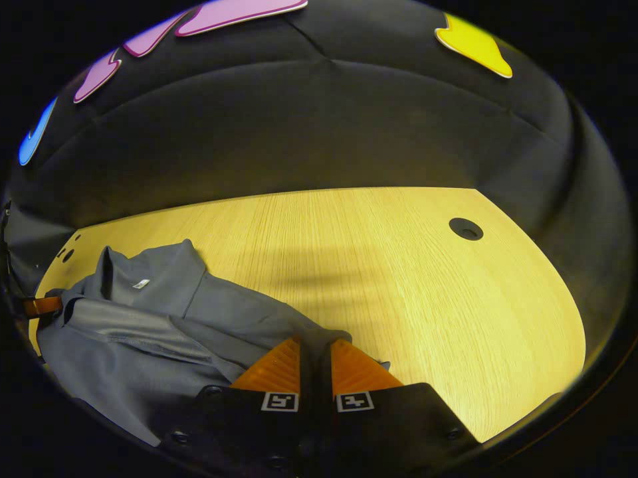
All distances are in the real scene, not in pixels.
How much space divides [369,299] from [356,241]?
0.077 metres

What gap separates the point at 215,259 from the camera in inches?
8.35

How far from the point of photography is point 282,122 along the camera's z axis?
21.9 cm

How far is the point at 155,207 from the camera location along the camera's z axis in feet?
1.001

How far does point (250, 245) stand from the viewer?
224 millimetres

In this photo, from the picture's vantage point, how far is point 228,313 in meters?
0.156

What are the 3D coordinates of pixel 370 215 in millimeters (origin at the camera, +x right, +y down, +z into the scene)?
(64, -33, 256)

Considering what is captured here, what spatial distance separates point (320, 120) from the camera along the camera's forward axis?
0.727ft

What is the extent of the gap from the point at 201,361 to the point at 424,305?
0.185 meters

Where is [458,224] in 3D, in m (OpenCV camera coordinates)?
(0.182, -0.022, 0.233)

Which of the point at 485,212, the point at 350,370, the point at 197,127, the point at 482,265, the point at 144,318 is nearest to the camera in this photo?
the point at 350,370

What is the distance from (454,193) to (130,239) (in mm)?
563

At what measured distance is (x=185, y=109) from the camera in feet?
0.568

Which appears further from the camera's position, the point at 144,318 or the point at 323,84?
the point at 323,84

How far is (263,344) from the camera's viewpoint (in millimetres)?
136

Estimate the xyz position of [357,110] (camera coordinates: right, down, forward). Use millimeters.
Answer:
(49, -177, 211)

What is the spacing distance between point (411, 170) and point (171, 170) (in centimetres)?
36.8

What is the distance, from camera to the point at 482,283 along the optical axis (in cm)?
15.7

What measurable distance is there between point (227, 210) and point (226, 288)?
15.8 centimetres

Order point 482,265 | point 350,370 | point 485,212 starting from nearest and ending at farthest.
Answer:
point 350,370 < point 482,265 < point 485,212

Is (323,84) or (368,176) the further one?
(368,176)

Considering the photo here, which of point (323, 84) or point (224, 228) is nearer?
point (323, 84)

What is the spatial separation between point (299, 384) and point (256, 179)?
291mm
